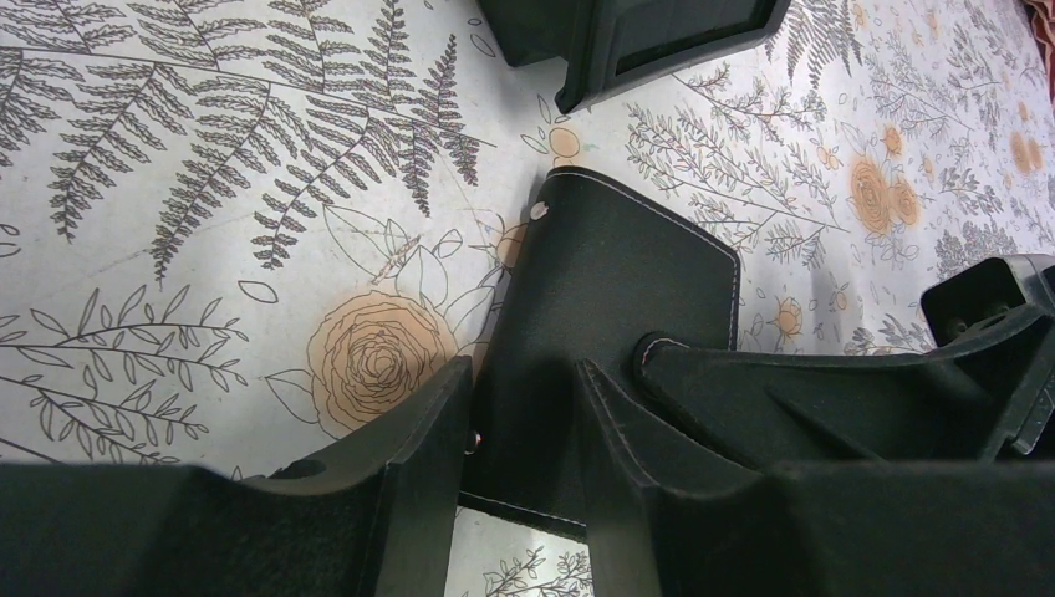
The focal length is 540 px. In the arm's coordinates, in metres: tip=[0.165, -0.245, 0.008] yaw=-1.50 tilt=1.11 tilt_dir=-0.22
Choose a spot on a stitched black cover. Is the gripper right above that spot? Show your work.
Stitched black cover: pixel (625, 274)
Spot straight below the gripper: (522, 371)
Offset right in the picture ≈ 0.033 m
Offset up in the picture ≈ 0.031 m
Picture right, in the arm's axes = (cos(yaw), sin(yaw)) = (cos(-1.50), sin(-1.50)) = (0.071, -0.997)
Picture up, in the arm's axes = (-sin(yaw), cos(yaw)) = (0.997, 0.071)
Move = offset right × picture right + offset up × picture up = 0.033 × (0.071, -0.997) + 0.031 × (0.997, 0.071) = (0.033, -0.031) m
Target = tip + move = (0.165, -0.245) + (0.033, -0.031) = (0.198, -0.276) m
Distance to move = √(0.033² + (-0.031)²) = 0.045 m
Lined up (within 0.02 m)? 0.045 ≥ 0.02, so no
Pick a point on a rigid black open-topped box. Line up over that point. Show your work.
Rigid black open-topped box: pixel (625, 40)
Spot straight below the gripper: (522, 371)
Offset right in the picture ≈ 0.019 m
Offset up in the picture ≈ 0.093 m
Picture right, in the arm's axes = (cos(yaw), sin(yaw)) = (cos(-1.50), sin(-1.50)) = (0.071, -0.997)
Picture up, in the arm's axes = (-sin(yaw), cos(yaw)) = (0.997, 0.071)
Move = offset right × picture right + offset up × picture up = 0.019 × (0.071, -0.997) + 0.093 × (0.997, 0.071) = (0.094, -0.012) m
Target = tip + move = (0.165, -0.245) + (0.094, -0.012) = (0.259, -0.257) m
Distance to move = √(0.094² + (-0.012)²) = 0.095 m
Lined up already (within 0.02 m)? 0.095 ≥ 0.02, so no
